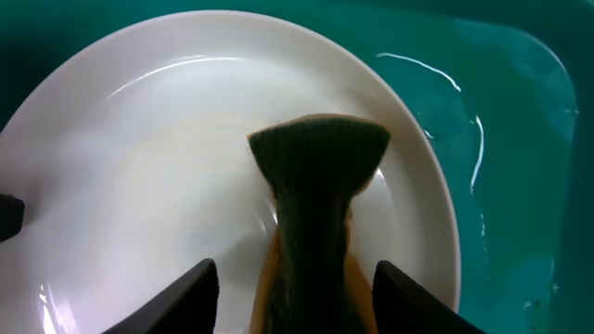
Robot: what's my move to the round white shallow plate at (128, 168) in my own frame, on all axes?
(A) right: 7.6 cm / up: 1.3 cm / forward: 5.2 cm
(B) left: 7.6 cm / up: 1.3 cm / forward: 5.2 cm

(B)

